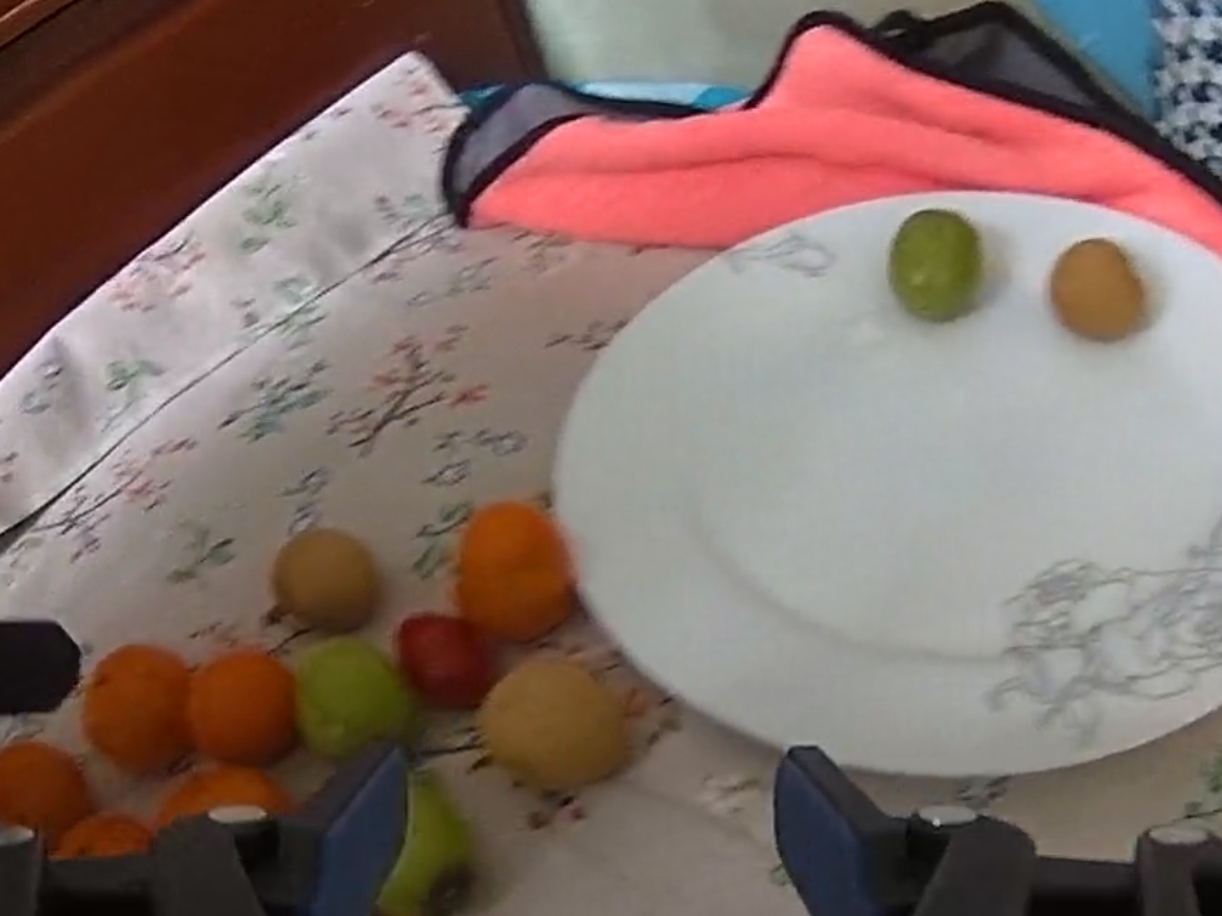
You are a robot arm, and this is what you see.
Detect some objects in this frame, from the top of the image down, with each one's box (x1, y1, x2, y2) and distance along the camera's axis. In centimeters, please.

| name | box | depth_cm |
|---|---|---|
| green fruit | [889, 209, 983, 322] | 27.8 |
| brown round fruit | [1049, 239, 1148, 342] | 25.6 |
| orange fruit | [455, 501, 574, 643] | 23.8 |
| brown round fruit | [272, 528, 382, 633] | 26.5 |
| red fruit | [395, 614, 497, 710] | 24.1 |
| green fruit | [295, 638, 418, 759] | 23.1 |
| orange fruit | [82, 644, 190, 774] | 24.7 |
| orange fruit | [187, 650, 296, 767] | 23.8 |
| brown round fruit | [478, 658, 630, 793] | 21.5 |
| orange fruit | [155, 766, 295, 830] | 22.0 |
| orange fruit | [50, 812, 152, 859] | 21.9 |

